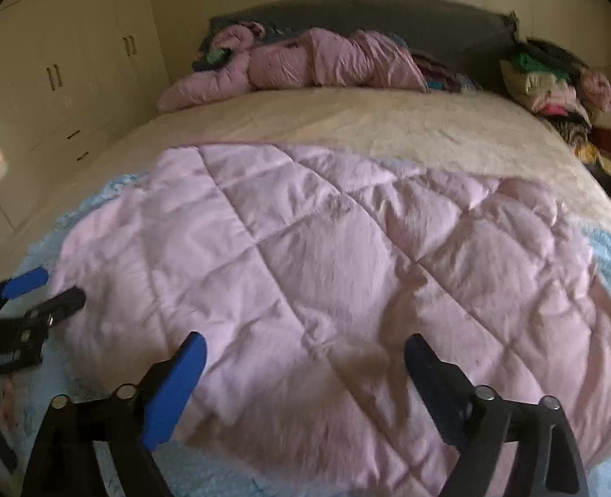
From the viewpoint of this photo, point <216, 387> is 106mm away.
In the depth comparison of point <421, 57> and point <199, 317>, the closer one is point <199, 317>.
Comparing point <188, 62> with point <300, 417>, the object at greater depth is point <188, 62>.
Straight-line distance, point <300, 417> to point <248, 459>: 31mm.
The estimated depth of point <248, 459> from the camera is 86mm.
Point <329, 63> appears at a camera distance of 914mm.
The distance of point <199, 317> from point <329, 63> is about 1130mm.
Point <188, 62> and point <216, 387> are 2704mm apart.
